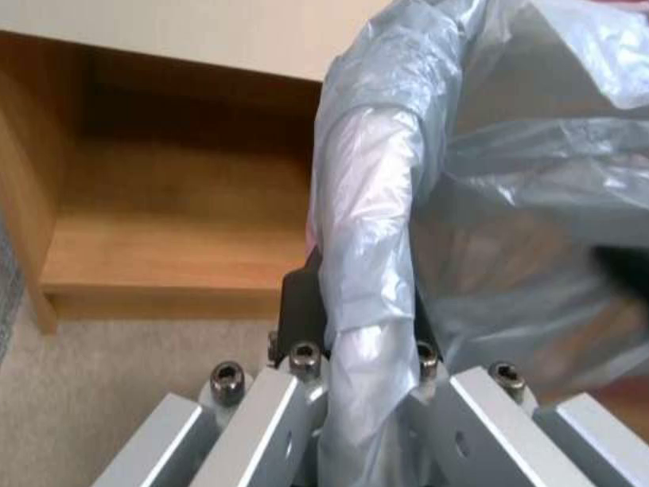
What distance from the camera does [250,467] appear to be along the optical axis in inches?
2.76

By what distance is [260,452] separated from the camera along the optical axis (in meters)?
0.073

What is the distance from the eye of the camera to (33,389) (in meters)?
0.384

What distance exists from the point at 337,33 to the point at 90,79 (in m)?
0.424

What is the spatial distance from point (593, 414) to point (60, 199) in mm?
510

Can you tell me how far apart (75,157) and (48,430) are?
25.0cm

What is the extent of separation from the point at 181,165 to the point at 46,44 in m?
0.181

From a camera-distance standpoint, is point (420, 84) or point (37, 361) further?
point (37, 361)

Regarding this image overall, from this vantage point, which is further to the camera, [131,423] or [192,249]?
[192,249]

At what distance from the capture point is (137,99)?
0.572m

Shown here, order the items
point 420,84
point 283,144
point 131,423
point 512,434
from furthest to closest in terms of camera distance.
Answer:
point 283,144 → point 131,423 → point 420,84 → point 512,434

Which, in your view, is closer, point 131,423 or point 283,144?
point 131,423

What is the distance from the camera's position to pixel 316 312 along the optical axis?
118mm

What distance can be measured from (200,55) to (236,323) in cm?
27.4

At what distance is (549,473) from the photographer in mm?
68

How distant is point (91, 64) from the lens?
1.776 ft

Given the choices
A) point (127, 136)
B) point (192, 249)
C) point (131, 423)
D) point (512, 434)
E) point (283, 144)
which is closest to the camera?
point (512, 434)

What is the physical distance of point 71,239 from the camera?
1.359 ft

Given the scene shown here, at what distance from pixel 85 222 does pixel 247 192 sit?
0.199 metres

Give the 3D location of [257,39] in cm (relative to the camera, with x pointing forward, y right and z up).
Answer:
(28.5, -5.0, 11.2)

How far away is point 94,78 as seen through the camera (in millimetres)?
555

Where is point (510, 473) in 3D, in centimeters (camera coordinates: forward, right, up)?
(7.2, 3.4, -3.2)

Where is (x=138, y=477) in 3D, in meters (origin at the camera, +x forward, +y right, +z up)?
(0.070, -0.035, -0.033)
